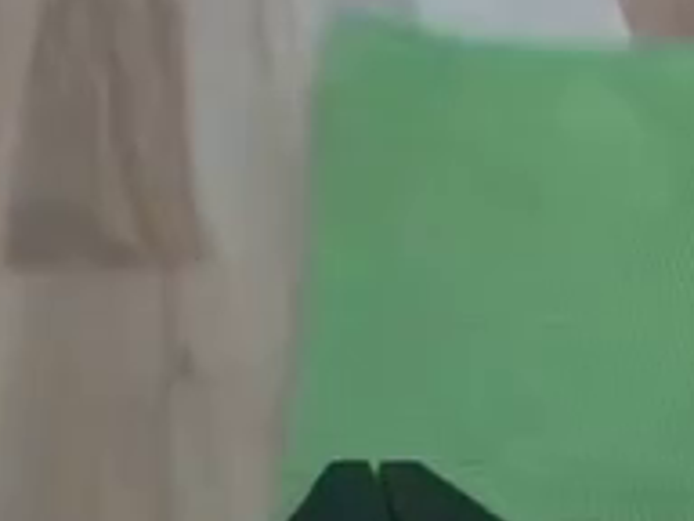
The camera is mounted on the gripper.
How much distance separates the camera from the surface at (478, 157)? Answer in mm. around 235 millimetres
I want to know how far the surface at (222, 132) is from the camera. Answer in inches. around 9.5 inches
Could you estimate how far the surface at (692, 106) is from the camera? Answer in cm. around 24.1 centimetres
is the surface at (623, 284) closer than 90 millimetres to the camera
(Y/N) N
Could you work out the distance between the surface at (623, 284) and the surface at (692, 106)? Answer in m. around 0.050 metres
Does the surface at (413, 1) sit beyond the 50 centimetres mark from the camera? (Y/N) N
